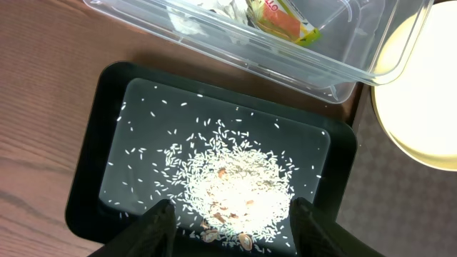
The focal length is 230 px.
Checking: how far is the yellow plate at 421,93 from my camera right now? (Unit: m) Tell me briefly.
Roughly 0.269 meters.
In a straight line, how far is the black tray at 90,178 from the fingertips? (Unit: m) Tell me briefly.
Around 0.225 meters, I'd say.
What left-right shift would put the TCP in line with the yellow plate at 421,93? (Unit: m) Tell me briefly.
My estimate is 0.225 meters to the right.
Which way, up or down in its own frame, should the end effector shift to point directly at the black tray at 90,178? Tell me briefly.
It's down.
